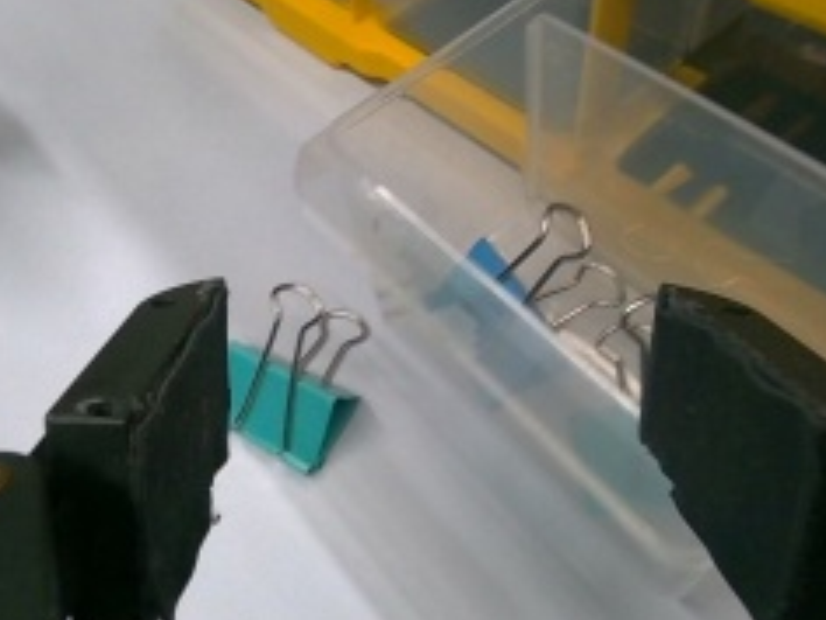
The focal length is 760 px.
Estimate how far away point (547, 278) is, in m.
0.25
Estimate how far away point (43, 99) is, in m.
0.36
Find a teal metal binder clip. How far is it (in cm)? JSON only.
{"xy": [295, 411], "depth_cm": 23.3}
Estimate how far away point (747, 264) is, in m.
0.20
